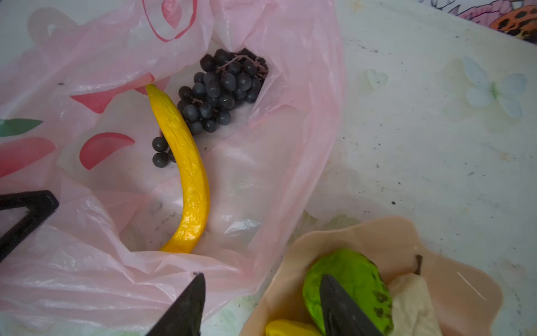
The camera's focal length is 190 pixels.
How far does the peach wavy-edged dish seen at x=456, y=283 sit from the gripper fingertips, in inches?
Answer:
8.4 inches
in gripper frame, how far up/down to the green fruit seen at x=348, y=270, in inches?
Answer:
down by 1.9 inches
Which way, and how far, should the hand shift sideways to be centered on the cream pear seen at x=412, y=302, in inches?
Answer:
right by 5.4 inches
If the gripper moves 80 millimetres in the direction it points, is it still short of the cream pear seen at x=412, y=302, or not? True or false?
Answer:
false
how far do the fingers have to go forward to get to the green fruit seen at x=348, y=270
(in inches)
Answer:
1.8 inches
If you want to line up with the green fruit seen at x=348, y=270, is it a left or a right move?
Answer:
right
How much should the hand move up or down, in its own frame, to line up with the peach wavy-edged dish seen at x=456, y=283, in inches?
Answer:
down by 3.1 inches
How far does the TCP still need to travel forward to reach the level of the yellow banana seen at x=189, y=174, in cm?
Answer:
12.5 centimetres
